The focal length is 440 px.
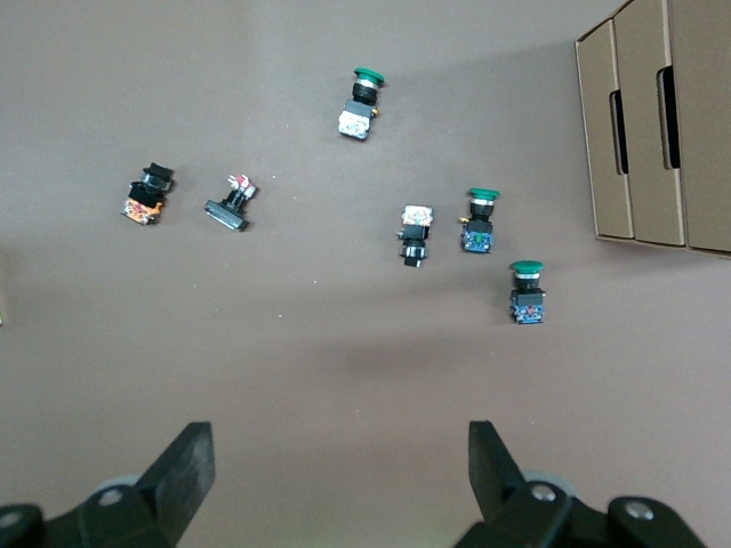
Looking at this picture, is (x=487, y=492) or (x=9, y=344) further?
(x=9, y=344)

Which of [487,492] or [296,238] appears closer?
[487,492]

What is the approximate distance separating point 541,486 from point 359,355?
0.505 meters

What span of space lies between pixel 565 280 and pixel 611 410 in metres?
0.199

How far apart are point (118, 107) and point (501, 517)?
63.8 centimetres

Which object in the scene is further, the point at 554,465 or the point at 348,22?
the point at 554,465

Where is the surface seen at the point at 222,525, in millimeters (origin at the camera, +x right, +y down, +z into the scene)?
(-219, 374, 654)

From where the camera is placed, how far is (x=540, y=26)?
535mm

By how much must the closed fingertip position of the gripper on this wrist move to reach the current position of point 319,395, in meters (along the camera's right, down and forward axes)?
(-0.058, 0.108, 0.453)

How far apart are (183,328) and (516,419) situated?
1.574ft

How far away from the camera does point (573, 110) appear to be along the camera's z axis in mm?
550

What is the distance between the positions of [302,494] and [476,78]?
619mm

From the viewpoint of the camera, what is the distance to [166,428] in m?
0.630

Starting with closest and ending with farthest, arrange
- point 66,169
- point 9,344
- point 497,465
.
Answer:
point 497,465, point 66,169, point 9,344

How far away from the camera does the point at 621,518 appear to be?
0.094 metres

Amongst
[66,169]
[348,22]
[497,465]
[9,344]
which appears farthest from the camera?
[9,344]

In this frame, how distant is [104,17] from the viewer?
1.780 ft

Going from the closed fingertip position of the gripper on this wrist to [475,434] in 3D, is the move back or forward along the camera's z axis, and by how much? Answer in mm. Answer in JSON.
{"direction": "back", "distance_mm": 22}

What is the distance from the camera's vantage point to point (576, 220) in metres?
0.572

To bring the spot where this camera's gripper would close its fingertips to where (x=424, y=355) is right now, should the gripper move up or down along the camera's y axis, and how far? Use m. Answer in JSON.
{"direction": "down", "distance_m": 0.049}

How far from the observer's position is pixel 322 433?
626mm

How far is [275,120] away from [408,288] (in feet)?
0.903

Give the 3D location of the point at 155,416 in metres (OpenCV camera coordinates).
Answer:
(-0.304, 0.201, 0.628)

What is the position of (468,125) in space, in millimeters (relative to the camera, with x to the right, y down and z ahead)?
(126, -190, 555)

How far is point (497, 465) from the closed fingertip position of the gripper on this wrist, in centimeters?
6.4

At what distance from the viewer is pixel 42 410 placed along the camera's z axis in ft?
2.068

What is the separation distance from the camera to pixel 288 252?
0.585 meters
